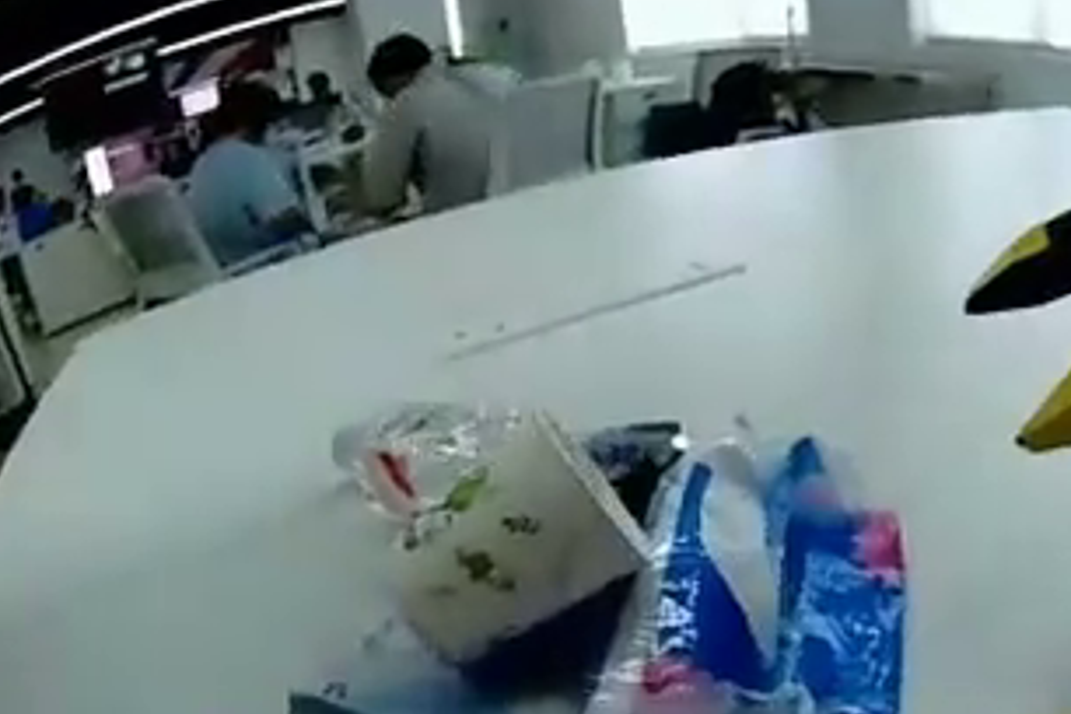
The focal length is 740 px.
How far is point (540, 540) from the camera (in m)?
0.237
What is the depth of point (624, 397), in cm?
47.6
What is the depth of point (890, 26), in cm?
261.6
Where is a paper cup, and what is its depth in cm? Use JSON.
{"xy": [530, 537], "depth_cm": 23.7}
